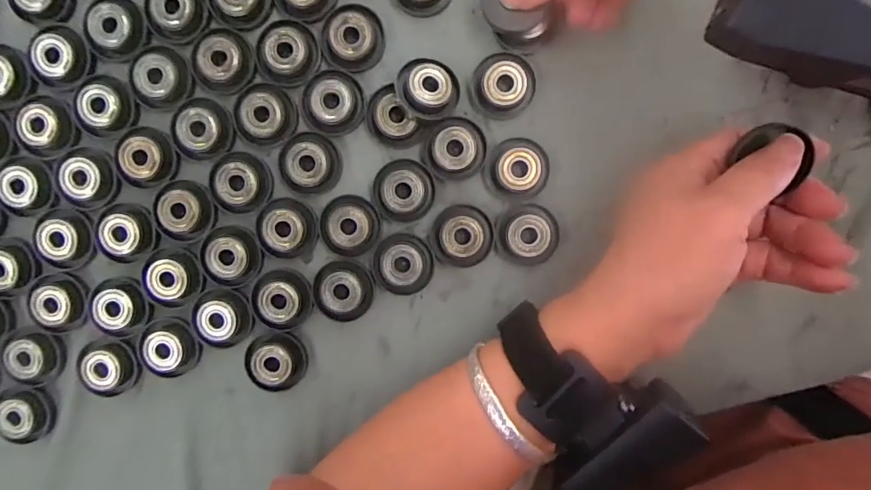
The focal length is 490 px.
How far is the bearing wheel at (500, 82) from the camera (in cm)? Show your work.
Edges: (504, 53), (504, 118)
Physical span ≈ 3.3 cm
Span in the image = 118 - 53 = 65 px
Distance = focal length × physical span / span in the image = 490 × 3.3 / 65 = 24.9 cm
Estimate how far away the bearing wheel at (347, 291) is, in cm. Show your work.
Edges: (343, 260), (343, 321)
Physical span ≈ 3.3 cm
Span in the image = 321 - 260 = 61 px
Distance = focal length × physical span / span in the image = 490 × 3.3 / 61 = 26.5 cm
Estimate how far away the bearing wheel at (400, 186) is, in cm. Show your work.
Edges: (403, 159), (403, 221)
Physical span ≈ 3.2 cm
Span in the image = 221 - 159 = 62 px
Distance = focal length × physical span / span in the image = 490 × 3.2 / 62 = 25.3 cm
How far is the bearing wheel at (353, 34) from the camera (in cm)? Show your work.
Edges: (353, 4), (353, 71)
Physical span ≈ 3.4 cm
Span in the image = 71 - 4 = 67 px
Distance = focal length × physical span / span in the image = 490 × 3.4 / 67 = 24.9 cm
